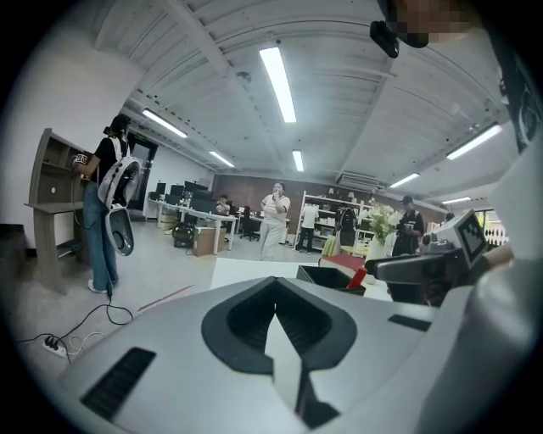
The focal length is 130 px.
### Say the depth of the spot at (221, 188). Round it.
approx. 524 centimetres

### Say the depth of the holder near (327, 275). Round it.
approx. 23 centimetres

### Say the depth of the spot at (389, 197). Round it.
approx. 377 centimetres

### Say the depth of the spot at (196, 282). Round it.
approx. 135 centimetres

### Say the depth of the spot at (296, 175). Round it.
approx. 473 centimetres

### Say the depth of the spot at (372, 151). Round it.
approx. 240 centimetres

